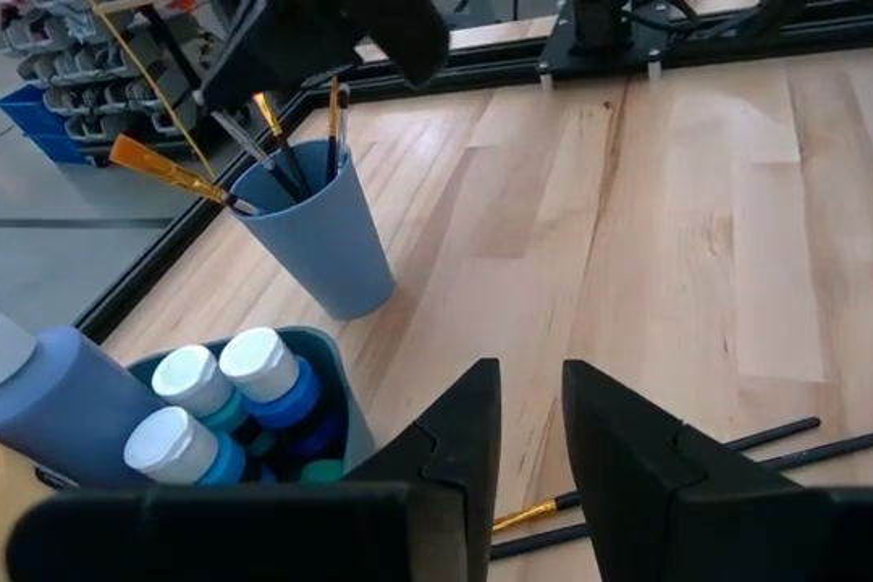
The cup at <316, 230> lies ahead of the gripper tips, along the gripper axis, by 8.3 inches.
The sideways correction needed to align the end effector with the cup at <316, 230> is 4.4 inches left.
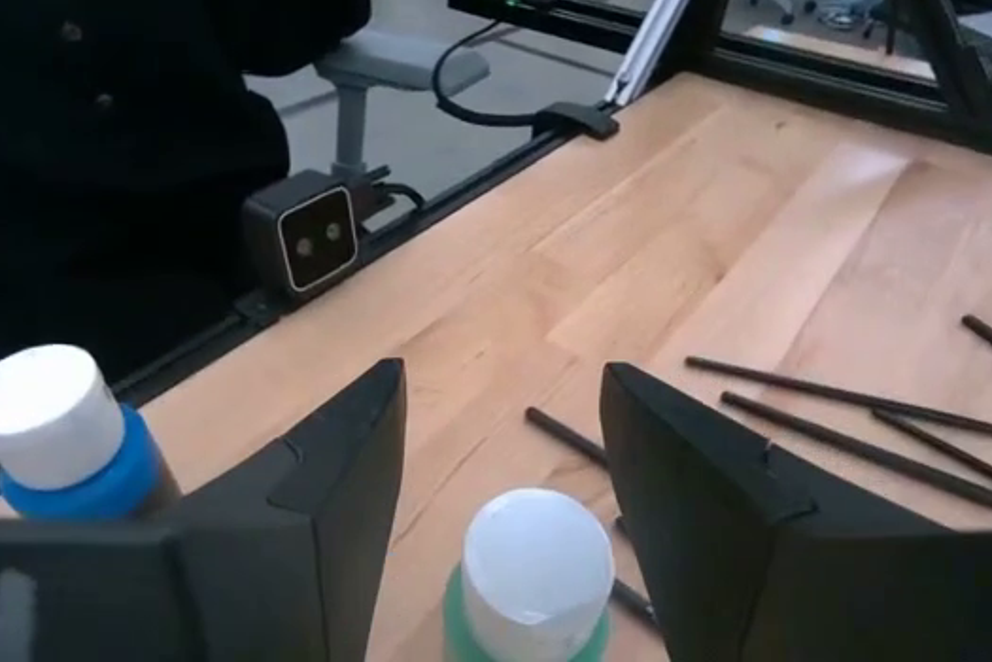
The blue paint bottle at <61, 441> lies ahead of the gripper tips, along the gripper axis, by 0.3 inches.
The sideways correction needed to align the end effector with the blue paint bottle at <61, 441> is 3.5 inches left.
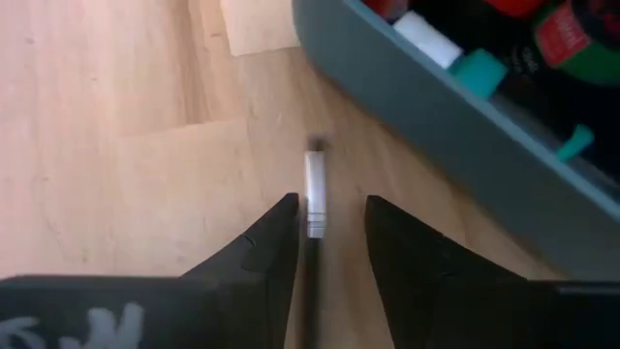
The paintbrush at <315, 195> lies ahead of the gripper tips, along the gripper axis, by 0.3 inches.
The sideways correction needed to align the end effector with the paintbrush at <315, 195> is 0.3 inches left.
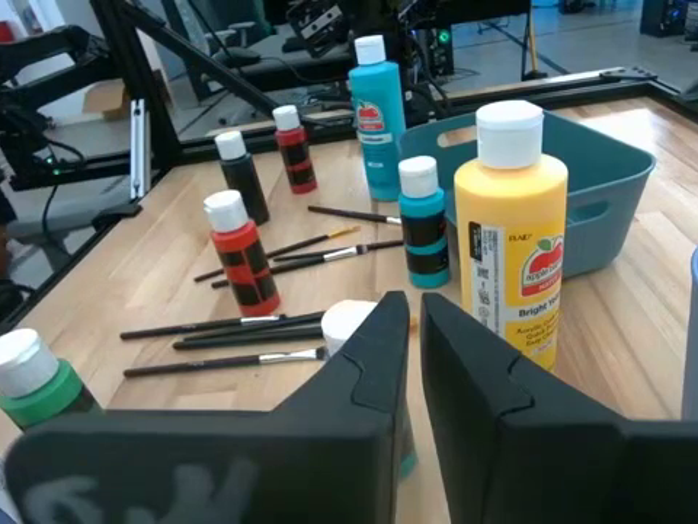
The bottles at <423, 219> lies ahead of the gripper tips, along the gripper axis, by 9.3 inches.
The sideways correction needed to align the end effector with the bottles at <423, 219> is 1.0 inches right.
